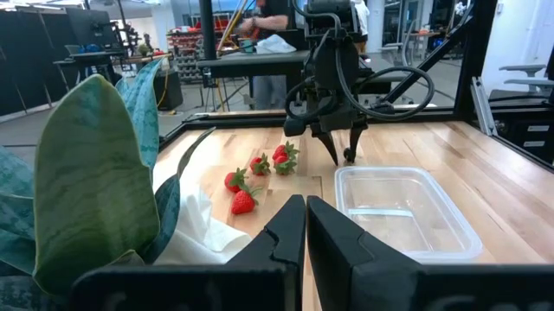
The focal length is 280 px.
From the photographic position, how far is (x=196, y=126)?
0.795 meters

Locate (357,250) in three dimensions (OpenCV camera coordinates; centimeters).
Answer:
(1.8, 2.1, 6.4)

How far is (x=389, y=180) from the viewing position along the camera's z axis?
1.437 ft

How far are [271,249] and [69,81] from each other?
4852 mm

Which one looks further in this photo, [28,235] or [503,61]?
[503,61]

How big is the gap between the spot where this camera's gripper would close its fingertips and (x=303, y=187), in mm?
369

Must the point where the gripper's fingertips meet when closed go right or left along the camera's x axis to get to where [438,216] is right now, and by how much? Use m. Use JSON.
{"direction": "right", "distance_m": 0.184}

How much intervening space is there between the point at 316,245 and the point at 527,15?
4309 millimetres

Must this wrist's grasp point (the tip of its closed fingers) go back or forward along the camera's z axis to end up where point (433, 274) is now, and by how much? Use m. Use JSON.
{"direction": "back", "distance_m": 0.075}

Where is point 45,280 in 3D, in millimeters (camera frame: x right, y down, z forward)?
(-106, 55, 125)

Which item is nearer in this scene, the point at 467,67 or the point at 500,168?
the point at 500,168

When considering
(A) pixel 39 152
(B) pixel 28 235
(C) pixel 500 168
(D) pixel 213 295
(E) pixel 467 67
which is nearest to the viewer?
(D) pixel 213 295

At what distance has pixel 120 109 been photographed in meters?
0.074

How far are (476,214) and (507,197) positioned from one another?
76mm

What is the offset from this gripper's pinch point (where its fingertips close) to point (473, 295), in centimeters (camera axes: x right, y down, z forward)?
(1.5, -0.1, -7.4)

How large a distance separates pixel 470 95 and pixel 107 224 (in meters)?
0.811

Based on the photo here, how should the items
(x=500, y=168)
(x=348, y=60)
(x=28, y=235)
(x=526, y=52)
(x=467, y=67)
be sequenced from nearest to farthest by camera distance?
1. (x=28, y=235)
2. (x=348, y=60)
3. (x=500, y=168)
4. (x=467, y=67)
5. (x=526, y=52)

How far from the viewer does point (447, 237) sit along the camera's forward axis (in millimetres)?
314

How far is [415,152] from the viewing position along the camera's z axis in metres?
0.571

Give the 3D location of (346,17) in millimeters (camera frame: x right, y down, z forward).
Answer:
(100, -209, 413)

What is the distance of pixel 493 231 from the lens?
13.88 inches

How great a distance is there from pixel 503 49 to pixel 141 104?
4161mm

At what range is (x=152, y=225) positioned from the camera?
15.5 centimetres

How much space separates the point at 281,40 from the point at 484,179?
104.9cm

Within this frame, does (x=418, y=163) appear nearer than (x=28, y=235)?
No

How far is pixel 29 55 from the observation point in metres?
3.626

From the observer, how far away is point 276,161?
1.726 ft
